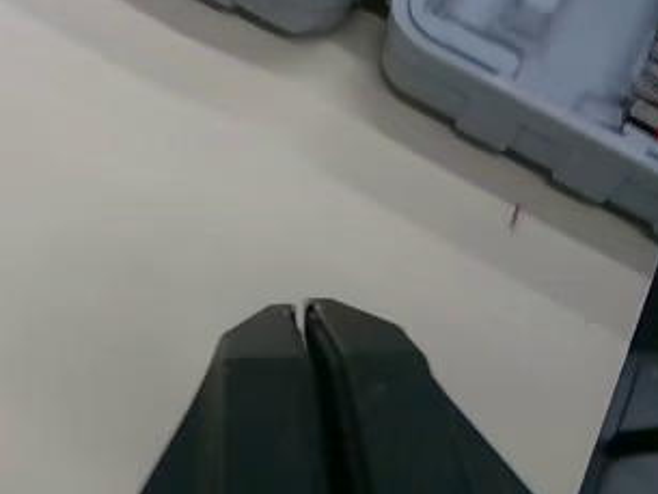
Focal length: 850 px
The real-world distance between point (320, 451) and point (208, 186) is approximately 5.0 inches.
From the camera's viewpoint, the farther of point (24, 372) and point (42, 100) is point (42, 100).
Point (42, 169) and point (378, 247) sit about 3.0 inches from each other.
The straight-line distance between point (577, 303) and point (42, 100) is 5.1 inches.
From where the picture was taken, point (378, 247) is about 7.4 inches away.
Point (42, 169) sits 7.1 inches from the camera.
